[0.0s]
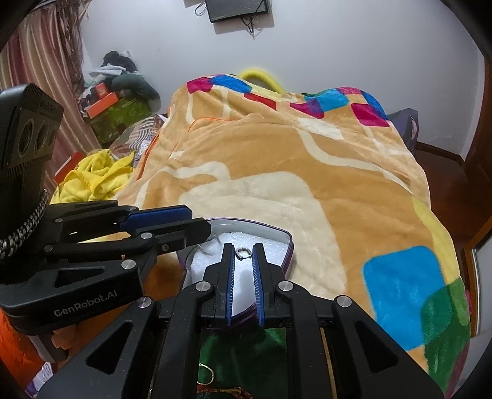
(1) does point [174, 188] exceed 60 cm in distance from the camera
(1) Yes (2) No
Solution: 2
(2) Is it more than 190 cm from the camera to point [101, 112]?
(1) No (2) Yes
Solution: 1
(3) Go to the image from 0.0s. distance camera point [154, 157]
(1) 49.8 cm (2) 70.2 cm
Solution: 1
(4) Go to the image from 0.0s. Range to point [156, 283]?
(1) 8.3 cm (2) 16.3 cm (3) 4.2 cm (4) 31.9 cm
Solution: 2
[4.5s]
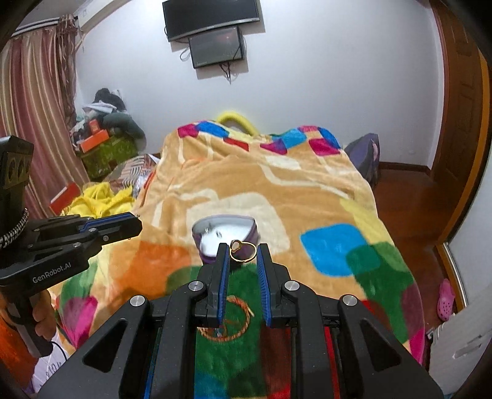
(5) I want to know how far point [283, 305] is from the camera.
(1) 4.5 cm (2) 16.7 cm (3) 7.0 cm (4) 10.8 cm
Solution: 3
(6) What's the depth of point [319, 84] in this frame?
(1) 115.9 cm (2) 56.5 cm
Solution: 1
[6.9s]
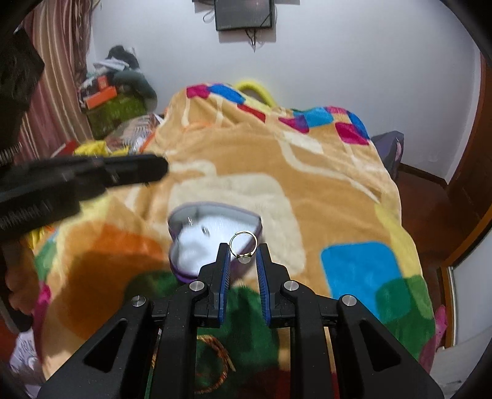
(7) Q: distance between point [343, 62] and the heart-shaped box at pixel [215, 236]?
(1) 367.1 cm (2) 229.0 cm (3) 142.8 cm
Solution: 3
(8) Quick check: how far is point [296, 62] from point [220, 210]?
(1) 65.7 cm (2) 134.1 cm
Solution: 2
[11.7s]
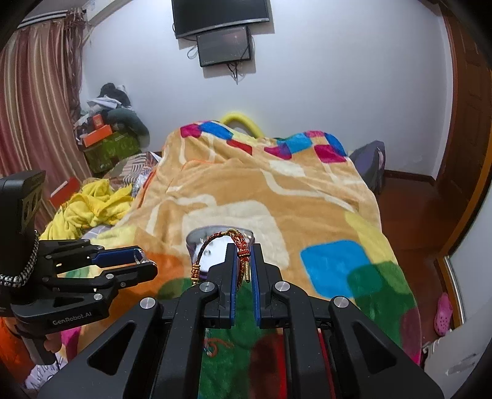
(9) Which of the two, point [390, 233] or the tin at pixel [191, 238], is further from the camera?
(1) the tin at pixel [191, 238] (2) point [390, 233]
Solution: 2
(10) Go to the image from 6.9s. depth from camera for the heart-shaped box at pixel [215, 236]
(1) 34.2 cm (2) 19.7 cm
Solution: 2
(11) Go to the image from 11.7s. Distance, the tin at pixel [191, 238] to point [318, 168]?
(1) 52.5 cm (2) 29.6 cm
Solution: 1
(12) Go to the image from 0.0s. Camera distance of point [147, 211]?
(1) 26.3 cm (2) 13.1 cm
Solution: 2
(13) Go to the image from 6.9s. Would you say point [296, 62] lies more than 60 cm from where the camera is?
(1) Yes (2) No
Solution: 1
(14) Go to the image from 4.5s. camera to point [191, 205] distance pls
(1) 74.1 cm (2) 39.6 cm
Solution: 2
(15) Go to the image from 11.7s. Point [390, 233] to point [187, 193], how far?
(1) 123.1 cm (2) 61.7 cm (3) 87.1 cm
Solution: 1
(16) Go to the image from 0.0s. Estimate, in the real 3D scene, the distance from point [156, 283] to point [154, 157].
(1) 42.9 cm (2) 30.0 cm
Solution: 1
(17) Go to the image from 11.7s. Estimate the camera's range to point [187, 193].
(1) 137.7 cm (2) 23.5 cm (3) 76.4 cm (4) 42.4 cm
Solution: 4
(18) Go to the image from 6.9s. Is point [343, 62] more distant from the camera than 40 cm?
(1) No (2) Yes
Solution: 2
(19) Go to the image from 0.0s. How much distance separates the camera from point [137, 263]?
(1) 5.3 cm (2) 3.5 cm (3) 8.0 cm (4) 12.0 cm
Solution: 3
